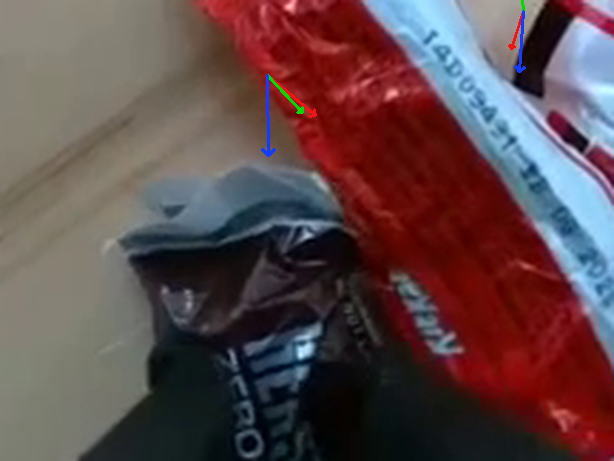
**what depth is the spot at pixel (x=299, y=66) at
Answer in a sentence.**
The spot at pixel (x=299, y=66) is at a depth of 4.1 inches.

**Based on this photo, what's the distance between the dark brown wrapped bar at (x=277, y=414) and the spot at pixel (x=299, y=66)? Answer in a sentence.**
The actual distance between the dark brown wrapped bar at (x=277, y=414) and the spot at pixel (x=299, y=66) is close to 1.5 inches.

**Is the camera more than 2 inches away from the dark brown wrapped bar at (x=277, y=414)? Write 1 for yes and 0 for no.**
1

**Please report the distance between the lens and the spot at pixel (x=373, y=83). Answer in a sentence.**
From where the picture was taken, the spot at pixel (x=373, y=83) is about 4.0 inches away.

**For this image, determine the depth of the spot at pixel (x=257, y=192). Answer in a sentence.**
The estimated depth of the spot at pixel (x=257, y=192) from the camera is 4.2 inches.

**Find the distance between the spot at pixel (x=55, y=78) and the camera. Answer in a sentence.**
The camera is separated from the spot at pixel (x=55, y=78) by 4.4 inches.

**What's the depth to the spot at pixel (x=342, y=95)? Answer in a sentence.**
The depth of the spot at pixel (x=342, y=95) is 4.1 inches.

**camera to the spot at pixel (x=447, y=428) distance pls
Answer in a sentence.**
Measured from the camera, the spot at pixel (x=447, y=428) is 3.3 inches away.

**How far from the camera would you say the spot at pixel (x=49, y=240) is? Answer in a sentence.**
In this image, the depth of the spot at pixel (x=49, y=240) is roughly 4.3 inches.

